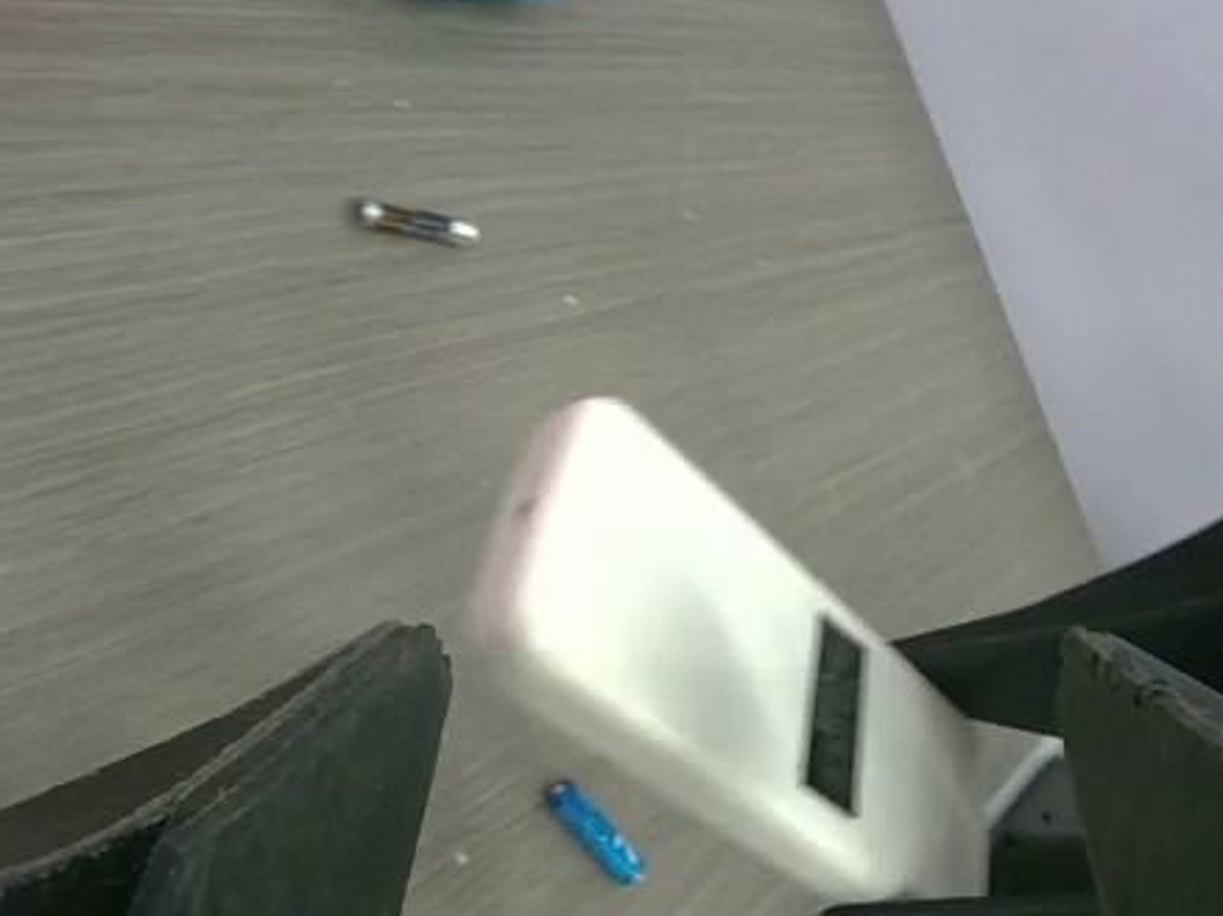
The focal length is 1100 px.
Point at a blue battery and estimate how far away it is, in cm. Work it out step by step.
Pixel: (565, 797)
Endpoints: (552, 784), (639, 879)
Size in pixels = √((639 - 552)² + (879 - 784)²) = 129 px
Real size ≈ 4.5 cm
Depth = focal length · real size / size in pixels = 1100 · 4.5 / 129 = 38.4 cm
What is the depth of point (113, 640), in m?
0.274
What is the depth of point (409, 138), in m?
0.386
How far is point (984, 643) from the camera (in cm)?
23.3
